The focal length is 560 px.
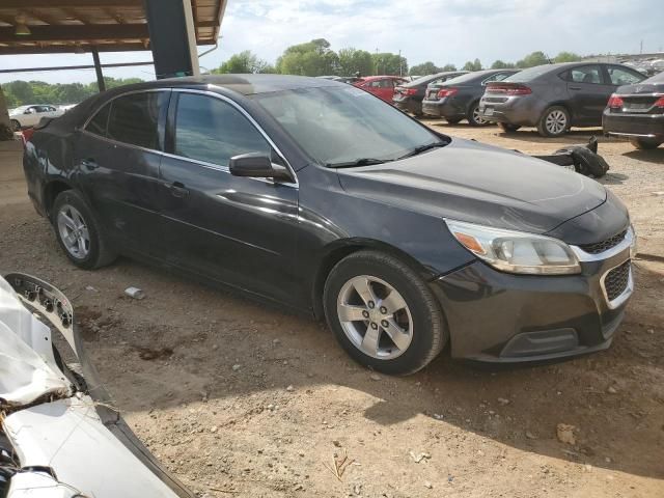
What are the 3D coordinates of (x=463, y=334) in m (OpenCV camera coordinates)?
(0.65, 0.42, 2.73)

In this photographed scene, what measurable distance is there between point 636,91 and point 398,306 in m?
7.52

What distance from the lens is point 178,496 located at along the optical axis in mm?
1475

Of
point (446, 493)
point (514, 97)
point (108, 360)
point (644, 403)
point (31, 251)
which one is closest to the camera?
point (446, 493)

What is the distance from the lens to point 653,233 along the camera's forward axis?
512 centimetres

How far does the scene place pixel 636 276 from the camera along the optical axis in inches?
166

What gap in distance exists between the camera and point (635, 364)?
3160 millimetres

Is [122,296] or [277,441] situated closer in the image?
[277,441]

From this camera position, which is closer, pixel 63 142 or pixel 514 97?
pixel 63 142

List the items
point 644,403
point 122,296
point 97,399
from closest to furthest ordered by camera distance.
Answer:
1. point 97,399
2. point 644,403
3. point 122,296

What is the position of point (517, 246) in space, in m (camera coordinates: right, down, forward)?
(0.88, -0.01, 2.64)

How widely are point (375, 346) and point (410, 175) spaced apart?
97cm

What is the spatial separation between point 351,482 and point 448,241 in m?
1.20

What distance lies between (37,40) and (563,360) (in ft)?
64.0

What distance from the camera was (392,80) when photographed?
21672mm

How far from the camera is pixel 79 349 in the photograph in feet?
6.54

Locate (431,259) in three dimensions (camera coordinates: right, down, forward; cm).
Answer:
(49, 5, 272)

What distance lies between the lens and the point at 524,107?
36.7 feet

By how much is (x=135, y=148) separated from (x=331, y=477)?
109 inches

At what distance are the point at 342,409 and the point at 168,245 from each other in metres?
1.78

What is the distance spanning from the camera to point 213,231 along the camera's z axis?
11.6 ft

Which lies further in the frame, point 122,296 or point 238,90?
point 122,296

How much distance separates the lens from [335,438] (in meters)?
2.66
